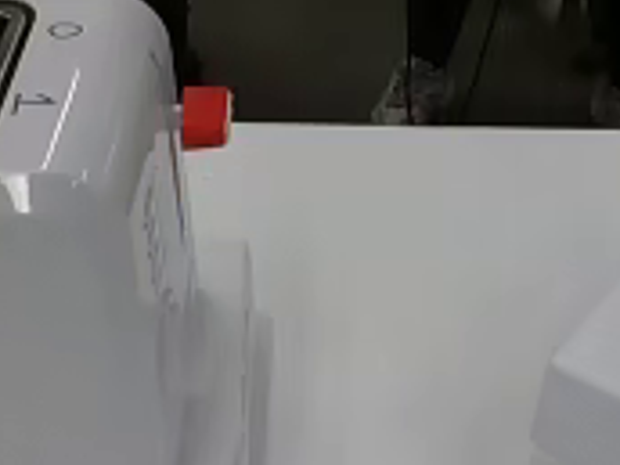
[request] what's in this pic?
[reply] A glossy white device with a red knob on its side sits on a white surface, with part of another pale object at the lower right.
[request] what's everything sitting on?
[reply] A plain white tabletop, with a dark floor beyond its edge.
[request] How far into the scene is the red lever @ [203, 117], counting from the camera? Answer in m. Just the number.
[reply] 0.457
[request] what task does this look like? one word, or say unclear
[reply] Unclear
